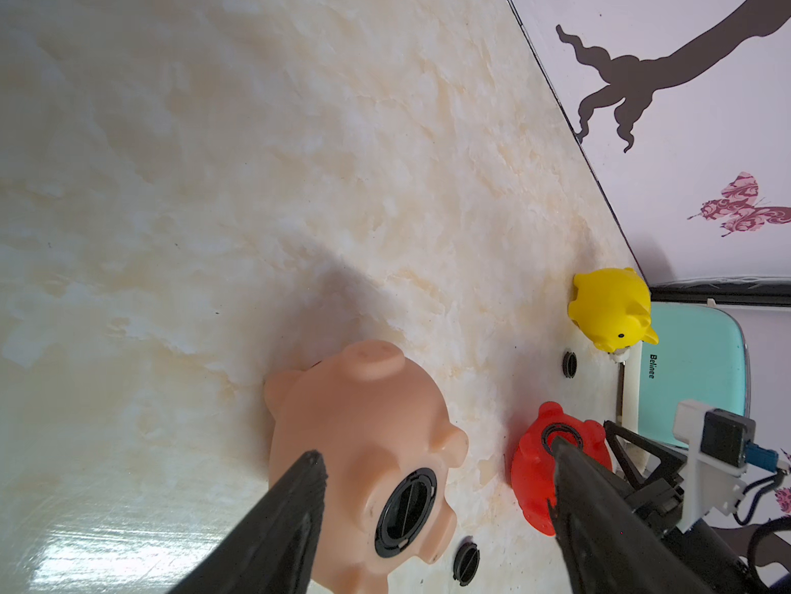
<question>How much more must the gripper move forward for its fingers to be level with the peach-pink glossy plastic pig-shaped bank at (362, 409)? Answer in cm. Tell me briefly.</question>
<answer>Still 6.1 centimeters.</answer>
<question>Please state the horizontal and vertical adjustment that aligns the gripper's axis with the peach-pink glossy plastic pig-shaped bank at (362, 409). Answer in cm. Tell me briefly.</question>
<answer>You'd move 3.6 centimeters left and 4.3 centimeters down.</answer>
